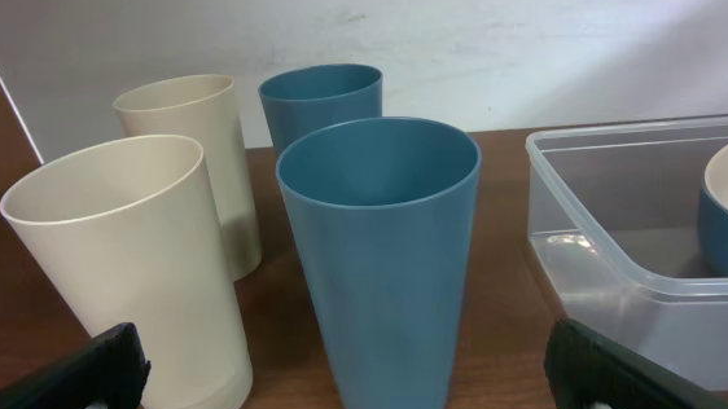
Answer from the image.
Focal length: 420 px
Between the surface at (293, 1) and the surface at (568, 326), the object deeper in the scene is the surface at (293, 1).
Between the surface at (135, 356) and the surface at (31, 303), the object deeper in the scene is the surface at (31, 303).
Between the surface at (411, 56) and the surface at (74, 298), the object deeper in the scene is the surface at (411, 56).
